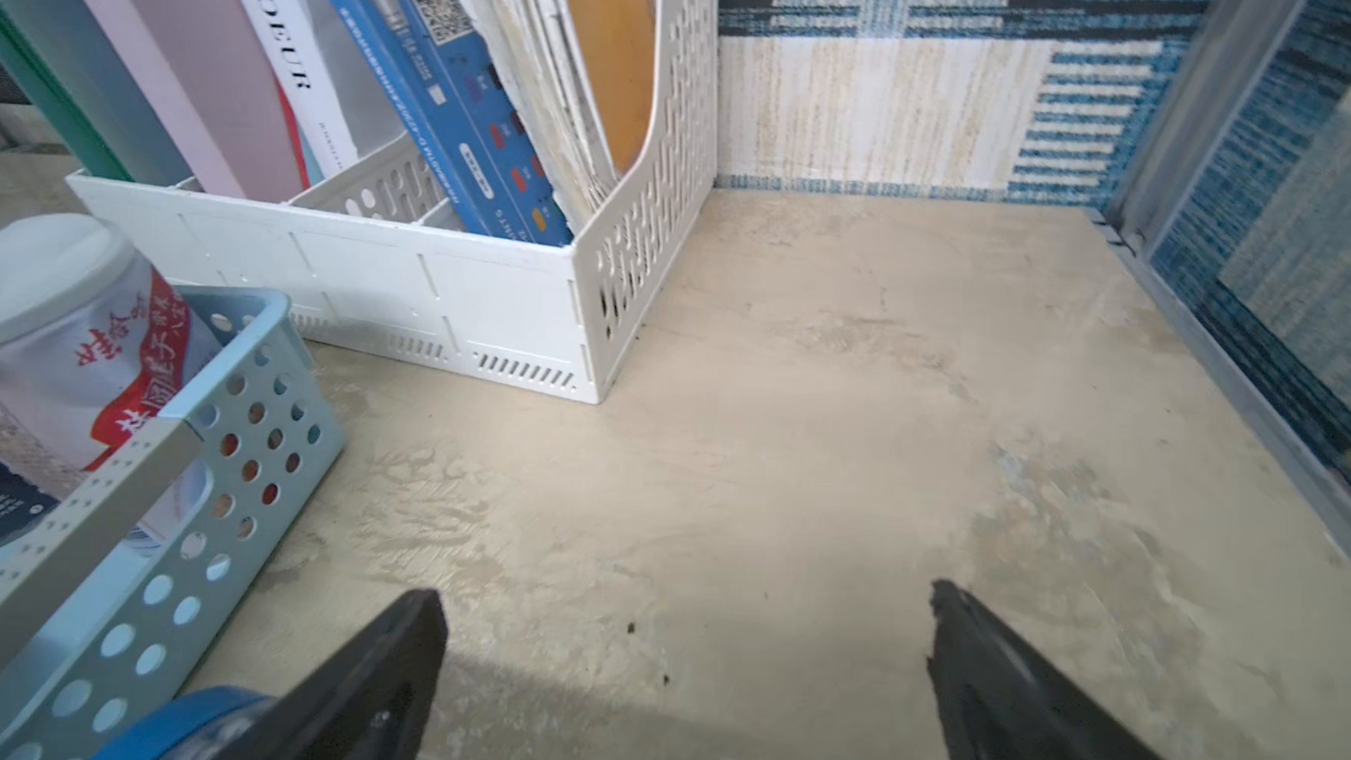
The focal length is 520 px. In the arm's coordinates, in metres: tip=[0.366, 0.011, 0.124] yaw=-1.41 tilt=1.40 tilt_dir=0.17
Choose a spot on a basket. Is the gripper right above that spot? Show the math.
Basket: pixel (109, 641)
Where the gripper would land: below the picture
Offset right in the picture: about -0.181 m
Offset up in the picture: about 0.025 m
Picture right, in the arm's axes = (cos(yaw), sin(yaw)) = (cos(-1.41), sin(-1.41)) = (0.160, -0.987)
Picture up, in the arm's axes = (-sin(yaw), cos(yaw)) = (0.987, 0.160)
Move = offset right * picture right + offset up * picture up = -0.181 * (0.160, -0.987) + 0.025 * (0.987, 0.160) = (-0.004, 0.183) m
Goal = tip + move = (0.366, 0.011) + (-0.004, 0.183) = (0.362, 0.194) m
Length of the move = sqrt((-0.004)^2 + 0.183^2) = 0.183 m
Lined up (within 0.02 m)? 0.183 >= 0.02, so no
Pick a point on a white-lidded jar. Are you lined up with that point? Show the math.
White-lidded jar: pixel (84, 342)
Where the gripper would land: below the picture
Offset right in the picture: about -0.191 m
Offset up in the picture: about 0.079 m
Picture right, in the arm's axes = (cos(yaw), sin(yaw)) = (cos(-1.41), sin(-1.41)) = (0.160, -0.987)
Picture up, in the arm's axes = (-sin(yaw), cos(yaw)) = (0.987, 0.160)
Move = offset right * picture right + offset up * picture up = -0.191 * (0.160, -0.987) + 0.079 * (0.987, 0.160) = (0.047, 0.201) m
Goal = tip + move = (0.366, 0.011) + (0.047, 0.201) = (0.413, 0.212) m
Length of the move = sqrt(0.047^2 + 0.201^2) = 0.206 m
Lined up (within 0.02 m)? 0.206 >= 0.02, so no
